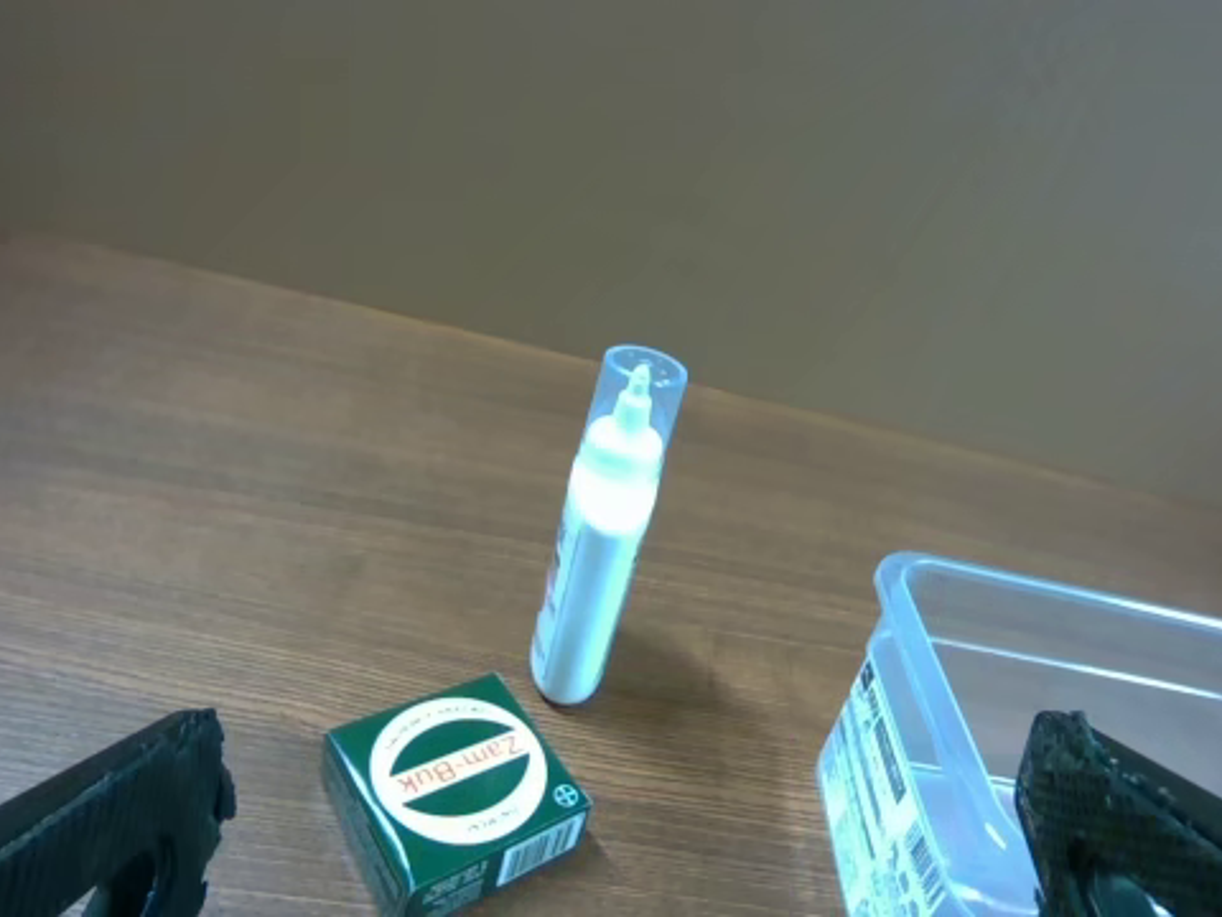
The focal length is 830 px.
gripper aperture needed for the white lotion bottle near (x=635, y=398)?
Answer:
2.9 cm
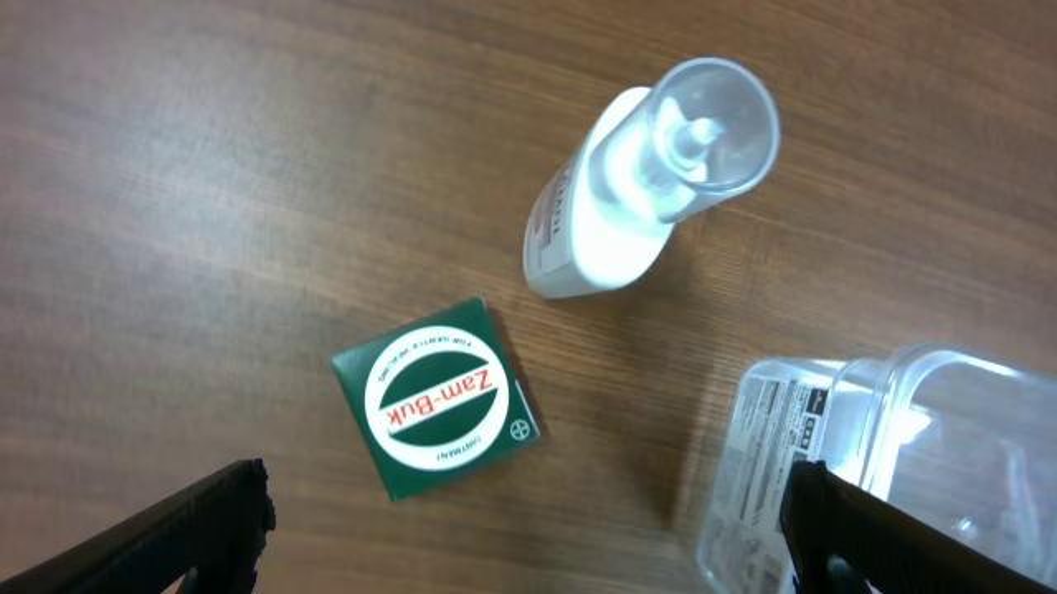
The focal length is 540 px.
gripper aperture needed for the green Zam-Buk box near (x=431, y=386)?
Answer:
6.2 cm
